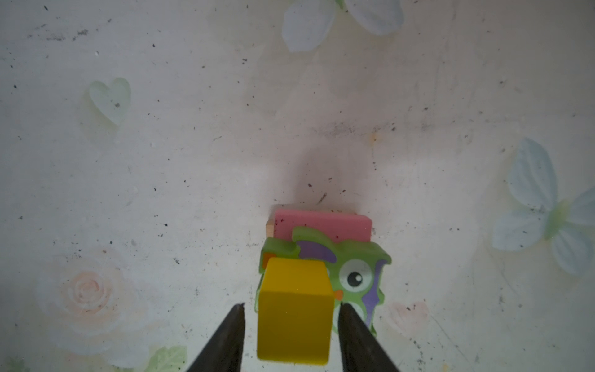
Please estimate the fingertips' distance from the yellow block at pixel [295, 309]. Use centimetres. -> 1.6 cm
